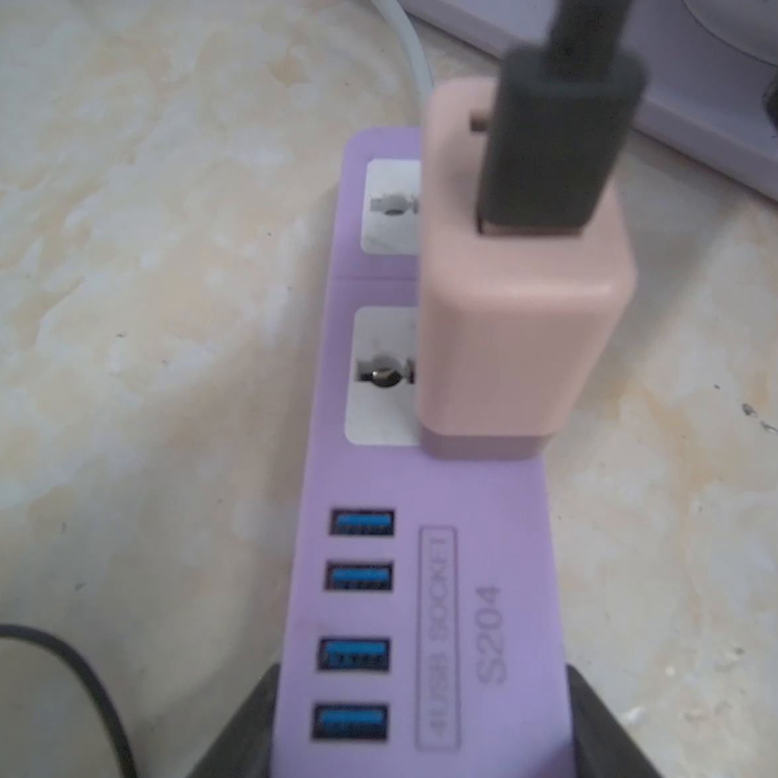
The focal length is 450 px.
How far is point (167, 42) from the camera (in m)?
0.187
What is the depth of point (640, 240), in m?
0.144
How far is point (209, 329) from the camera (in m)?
0.129
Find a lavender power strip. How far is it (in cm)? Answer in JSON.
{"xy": [421, 689], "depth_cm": 7.0}
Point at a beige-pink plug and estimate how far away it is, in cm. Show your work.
Pixel: (523, 295)
Endpoints: (420, 267), (635, 272)
Apparent span = sqrt((635 - 420)^2 + (272 - 267)^2) = 215 px
Real span ≈ 2.7 cm
Distance from the camera = focal length * real span / apparent span = 450 * 2.7 / 215 = 5.7 cm
